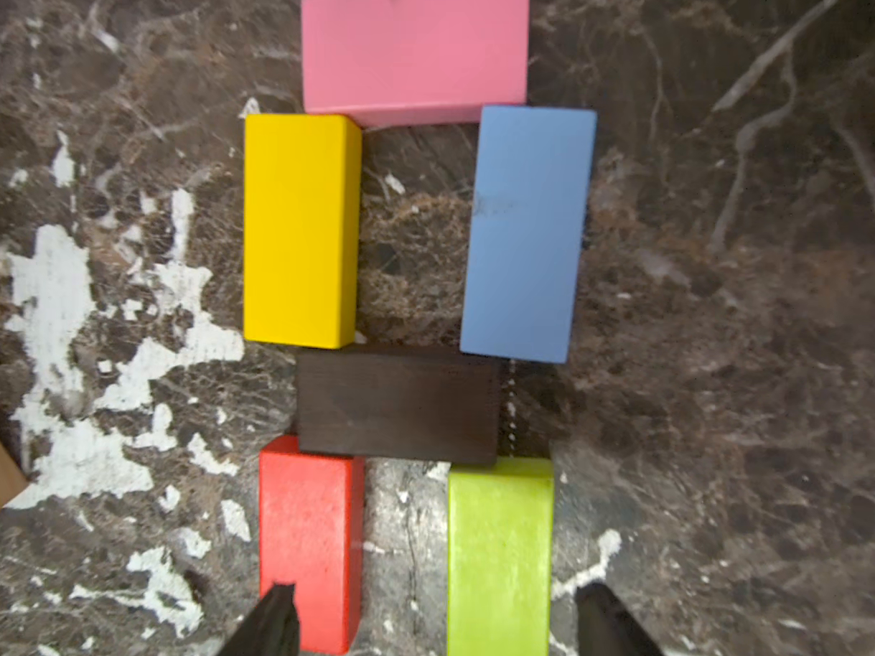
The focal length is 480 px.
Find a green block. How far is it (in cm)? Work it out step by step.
Position in the image: (504, 496)
Edge pixels: (449, 571), (550, 572)
Span in the image = sqrt((550 - 449)^2 + (572 - 571)^2) = 101 px
Real span: about 2.9 cm
Depth = focal length * real span / span in the image = 480 * 2.9 / 101 = 13.8 cm
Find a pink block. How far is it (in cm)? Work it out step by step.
Position in the image: (413, 54)
Edge pixels: (303, 56), (528, 46)
Span in the image = sqrt((528 - 303)^2 + (56 - 46)^2) = 225 px
Real span: about 6.0 cm
Depth = focal length * real span / span in the image = 480 * 6.0 / 225 = 12.8 cm
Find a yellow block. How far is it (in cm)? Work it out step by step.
Position in the image: (303, 152)
Edge pixels: (245, 229), (358, 232)
Span in the image = sqrt((358 - 245)^2 + (232 - 229)^2) = 113 px
Real span: about 3.2 cm
Depth = focal length * real span / span in the image = 480 * 3.2 / 113 = 13.6 cm
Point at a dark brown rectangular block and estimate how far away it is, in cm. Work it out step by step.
Position in the image: (384, 400)
Edge pixels: (297, 394), (499, 409)
Span in the image = sqrt((499 - 297)^2 + (409 - 394)^2) = 203 px
Real span: about 5.9 cm
Depth = focal length * real span / span in the image = 480 * 5.9 / 203 = 14.0 cm
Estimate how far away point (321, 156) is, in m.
0.132
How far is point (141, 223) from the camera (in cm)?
16.2
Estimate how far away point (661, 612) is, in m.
0.147
